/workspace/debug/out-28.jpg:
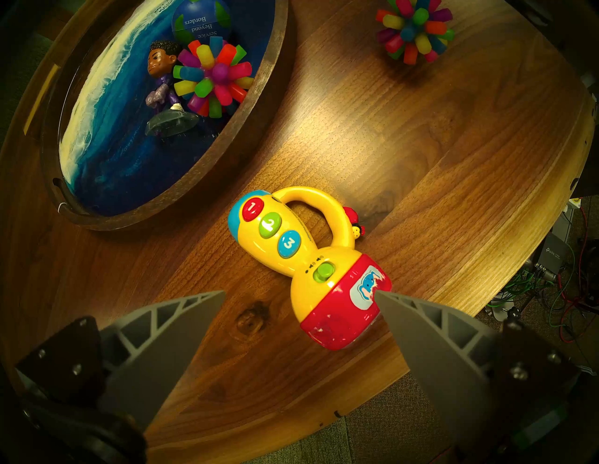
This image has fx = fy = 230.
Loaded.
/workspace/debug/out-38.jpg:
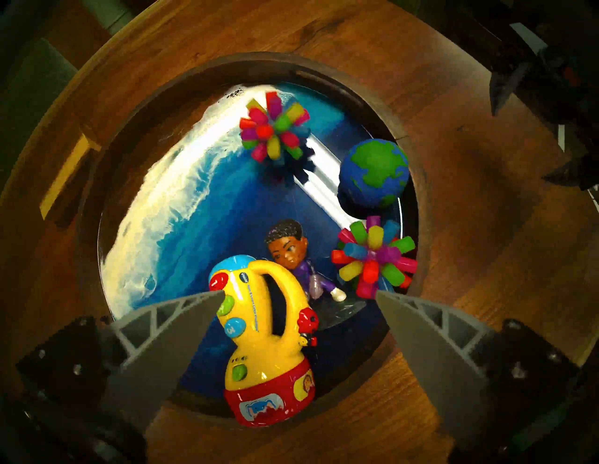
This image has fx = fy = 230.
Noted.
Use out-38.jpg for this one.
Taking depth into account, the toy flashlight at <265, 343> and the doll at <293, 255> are 7.7 cm apart.
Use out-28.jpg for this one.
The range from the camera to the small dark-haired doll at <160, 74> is 20.8 cm.
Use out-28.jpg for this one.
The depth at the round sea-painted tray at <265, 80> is 18.7 cm.
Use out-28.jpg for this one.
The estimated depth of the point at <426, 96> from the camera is 20.4 cm.
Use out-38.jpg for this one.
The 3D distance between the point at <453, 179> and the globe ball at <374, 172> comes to 13.8 cm.
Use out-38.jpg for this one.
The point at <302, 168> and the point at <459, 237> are 19.4 cm apart.
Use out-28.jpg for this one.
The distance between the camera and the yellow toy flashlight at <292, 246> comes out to 17.3 cm.
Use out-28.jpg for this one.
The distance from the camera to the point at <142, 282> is 26.7 cm.
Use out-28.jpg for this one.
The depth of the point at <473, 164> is 19.7 cm.
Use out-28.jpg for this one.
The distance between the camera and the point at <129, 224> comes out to 21.6 cm.
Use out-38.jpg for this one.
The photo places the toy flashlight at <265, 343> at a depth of 18.2 cm.
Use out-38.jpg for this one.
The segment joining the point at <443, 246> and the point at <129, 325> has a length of 27.7 cm.
